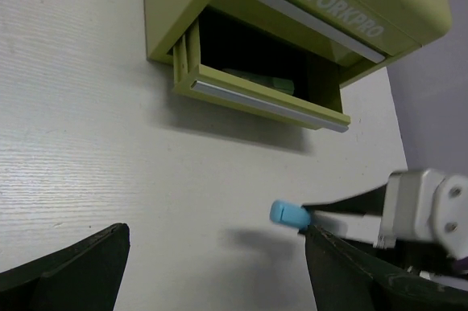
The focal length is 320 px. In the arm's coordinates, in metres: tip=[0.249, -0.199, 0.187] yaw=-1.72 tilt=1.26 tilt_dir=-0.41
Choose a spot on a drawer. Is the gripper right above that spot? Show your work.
Drawer: at (226, 60)
Going straight down, the gripper lands at: (100, 257)
Error right in the image ≈ 0.112 m
Error up in the image ≈ 0.240 m
Image right, in the arm's axes = (cos(yaw), sin(yaw)) = (cos(-1.72), sin(-1.72)) = (-0.149, -0.989)
Image up, in the arm's axes = (-sin(yaw), cos(yaw)) = (0.989, -0.149)
Move = error right · image right + error up · image up = 0.112 · (-0.149, -0.989) + 0.240 · (0.989, -0.149) = (0.221, -0.147) m
New position = tip + move = (0.249, -0.199) + (0.221, -0.147) = (0.470, -0.346) m
Distance to move = √(0.221² + (-0.147)²) = 0.265 m
Lined up (within 0.02 m)? 0.265 ≥ 0.02, so no
